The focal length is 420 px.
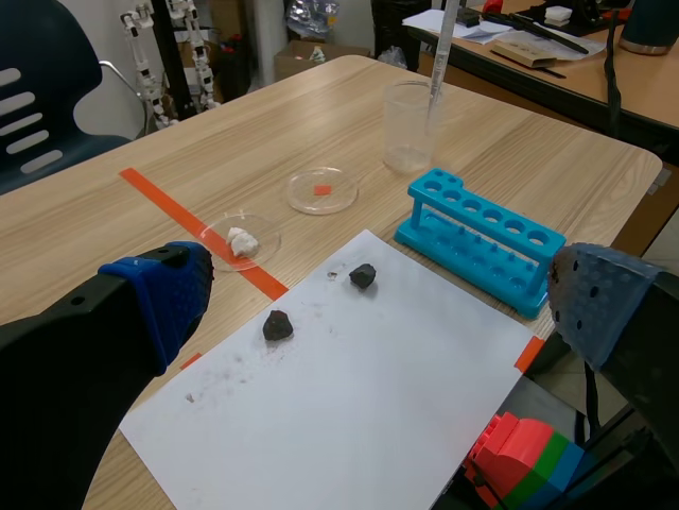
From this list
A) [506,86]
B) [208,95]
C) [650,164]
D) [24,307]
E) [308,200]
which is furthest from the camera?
[208,95]

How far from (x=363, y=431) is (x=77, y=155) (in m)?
1.158

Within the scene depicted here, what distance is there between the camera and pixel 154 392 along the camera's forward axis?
337 mm

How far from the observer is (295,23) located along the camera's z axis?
220.3 cm

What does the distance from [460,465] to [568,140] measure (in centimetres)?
52.9

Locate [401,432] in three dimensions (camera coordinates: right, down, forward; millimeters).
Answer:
(44, 130, 316)

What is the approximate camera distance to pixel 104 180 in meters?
0.545

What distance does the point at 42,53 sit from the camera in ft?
3.154

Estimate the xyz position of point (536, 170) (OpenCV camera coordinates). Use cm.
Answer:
(26.4, -12.6, 56.8)

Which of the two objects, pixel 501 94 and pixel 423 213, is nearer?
pixel 423 213

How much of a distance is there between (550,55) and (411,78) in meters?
0.336

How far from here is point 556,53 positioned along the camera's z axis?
35.54 inches

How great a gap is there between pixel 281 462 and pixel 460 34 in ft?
3.459

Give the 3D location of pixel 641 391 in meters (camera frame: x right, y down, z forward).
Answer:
(0.059, 0.025, 0.081)

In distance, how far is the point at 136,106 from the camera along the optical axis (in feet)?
6.290

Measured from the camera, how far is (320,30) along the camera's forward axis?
7.335 feet

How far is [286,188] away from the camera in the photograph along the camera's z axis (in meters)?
0.531

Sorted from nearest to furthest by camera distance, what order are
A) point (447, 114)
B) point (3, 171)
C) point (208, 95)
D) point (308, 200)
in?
point (308, 200), point (447, 114), point (3, 171), point (208, 95)

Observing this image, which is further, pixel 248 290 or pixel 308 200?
pixel 308 200

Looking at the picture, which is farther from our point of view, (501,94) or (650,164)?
(501,94)

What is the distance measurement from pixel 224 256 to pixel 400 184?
243mm

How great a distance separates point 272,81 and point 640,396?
247.7 cm

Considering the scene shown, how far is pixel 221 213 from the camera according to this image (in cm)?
50.0
